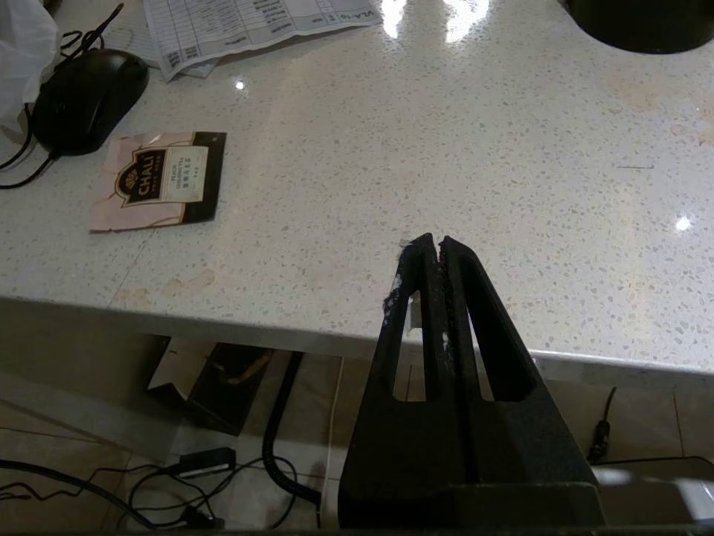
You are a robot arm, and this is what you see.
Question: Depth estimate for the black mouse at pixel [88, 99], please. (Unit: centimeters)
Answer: ~42.7 cm

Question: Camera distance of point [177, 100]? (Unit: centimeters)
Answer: ~44.7 cm

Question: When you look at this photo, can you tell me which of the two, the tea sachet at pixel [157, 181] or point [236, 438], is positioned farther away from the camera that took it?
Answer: Point [236, 438]

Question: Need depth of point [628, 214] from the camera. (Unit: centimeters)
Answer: ~31.7 cm

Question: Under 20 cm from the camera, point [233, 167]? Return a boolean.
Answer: False

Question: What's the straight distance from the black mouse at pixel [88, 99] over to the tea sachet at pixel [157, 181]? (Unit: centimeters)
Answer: ~11.4 cm

